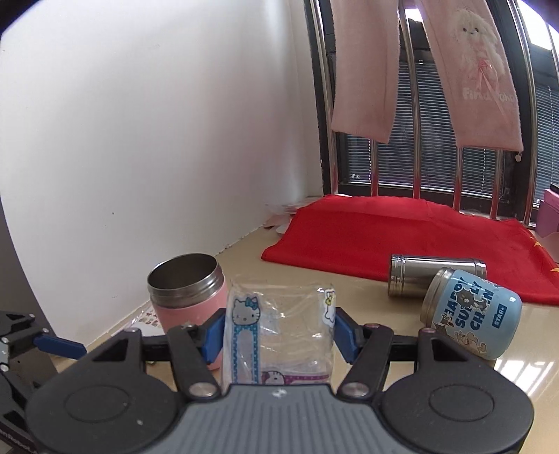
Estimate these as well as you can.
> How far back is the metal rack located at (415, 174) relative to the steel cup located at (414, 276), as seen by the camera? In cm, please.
34.1 centimetres
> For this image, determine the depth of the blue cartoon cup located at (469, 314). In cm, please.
21.0 centimetres
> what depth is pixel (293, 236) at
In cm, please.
56.1 centimetres
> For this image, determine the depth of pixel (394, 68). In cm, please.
49.3 centimetres
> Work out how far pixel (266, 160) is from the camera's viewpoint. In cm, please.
68.1 centimetres
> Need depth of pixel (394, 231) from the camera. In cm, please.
49.8 centimetres
